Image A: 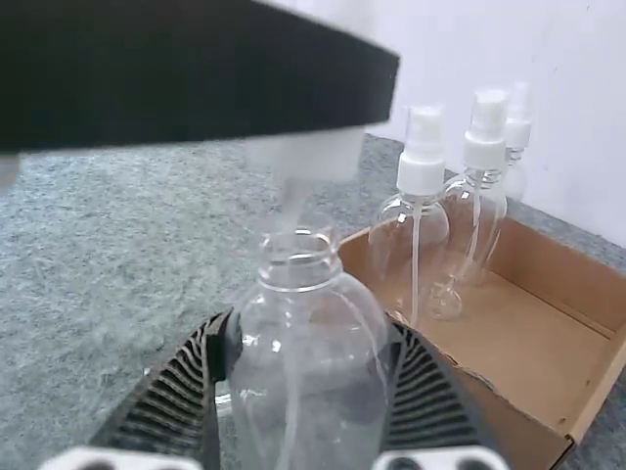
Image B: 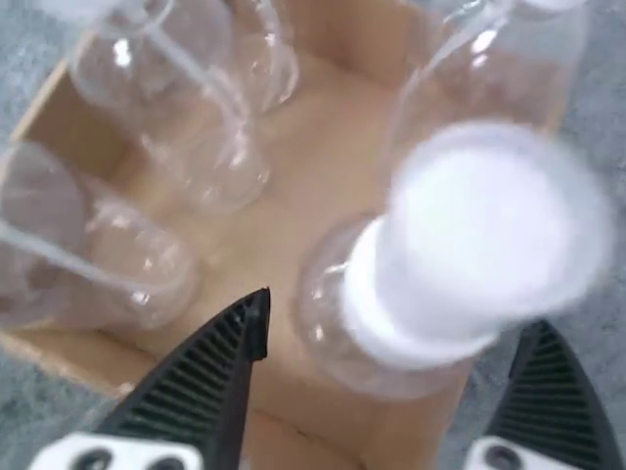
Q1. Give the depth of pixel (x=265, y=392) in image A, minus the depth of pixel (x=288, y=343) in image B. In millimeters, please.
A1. -59 mm

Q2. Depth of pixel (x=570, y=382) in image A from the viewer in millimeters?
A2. 275 mm

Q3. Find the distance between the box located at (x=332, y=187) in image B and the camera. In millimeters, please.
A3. 196 mm

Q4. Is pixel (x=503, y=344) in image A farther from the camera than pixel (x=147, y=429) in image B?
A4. Yes

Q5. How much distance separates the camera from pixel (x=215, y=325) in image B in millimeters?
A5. 110 mm

